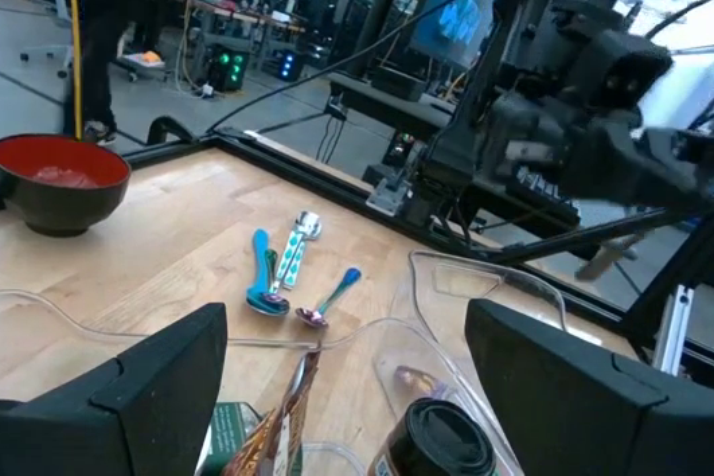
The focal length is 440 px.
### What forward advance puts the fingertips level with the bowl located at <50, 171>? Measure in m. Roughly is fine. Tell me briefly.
Estimated 0.32 m.

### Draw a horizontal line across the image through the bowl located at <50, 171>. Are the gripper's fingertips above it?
No.

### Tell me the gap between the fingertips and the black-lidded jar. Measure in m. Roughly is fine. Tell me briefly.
Something like 0.12 m.

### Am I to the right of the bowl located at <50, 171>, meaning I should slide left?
Yes.

